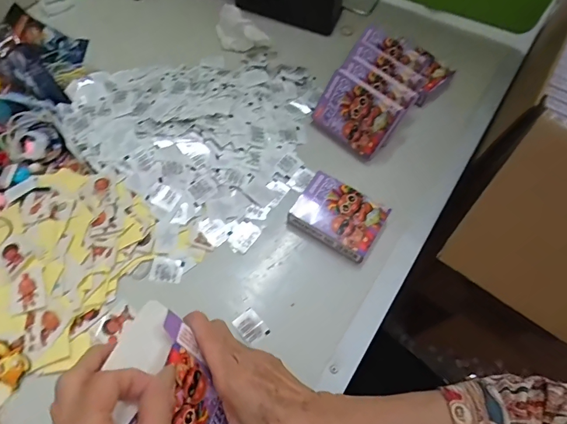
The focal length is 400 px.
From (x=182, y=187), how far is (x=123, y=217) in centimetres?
6.7

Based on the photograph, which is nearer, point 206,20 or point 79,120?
point 79,120

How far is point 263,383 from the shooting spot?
11.46 inches

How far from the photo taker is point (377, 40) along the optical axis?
491 mm

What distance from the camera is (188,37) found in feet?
1.814

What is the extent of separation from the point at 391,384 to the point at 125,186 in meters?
0.411

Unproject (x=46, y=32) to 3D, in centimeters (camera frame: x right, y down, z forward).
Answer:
(-31.2, -23.6, 52.4)

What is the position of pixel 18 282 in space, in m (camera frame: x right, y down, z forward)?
(-0.245, 0.065, 0.369)

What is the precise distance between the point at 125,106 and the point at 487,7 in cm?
57.9

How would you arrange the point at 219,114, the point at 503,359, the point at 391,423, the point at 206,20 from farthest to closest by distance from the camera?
1. the point at 503,359
2. the point at 206,20
3. the point at 219,114
4. the point at 391,423

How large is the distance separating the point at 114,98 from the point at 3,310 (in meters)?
0.256

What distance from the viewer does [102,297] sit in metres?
0.385

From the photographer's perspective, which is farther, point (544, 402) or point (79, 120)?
point (79, 120)

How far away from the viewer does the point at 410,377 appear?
1.733 feet

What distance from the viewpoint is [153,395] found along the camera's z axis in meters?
0.256

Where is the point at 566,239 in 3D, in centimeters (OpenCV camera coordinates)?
(31.4, 3.1, 44.1)

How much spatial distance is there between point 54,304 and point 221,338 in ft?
0.561

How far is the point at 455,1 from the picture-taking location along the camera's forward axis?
728mm

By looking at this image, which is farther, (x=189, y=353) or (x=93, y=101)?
(x=93, y=101)

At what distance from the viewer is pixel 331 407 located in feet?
0.981

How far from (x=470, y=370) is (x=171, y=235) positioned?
2.928ft

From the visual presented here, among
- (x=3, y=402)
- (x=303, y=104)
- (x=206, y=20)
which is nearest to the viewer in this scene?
(x=3, y=402)

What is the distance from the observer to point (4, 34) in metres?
0.487
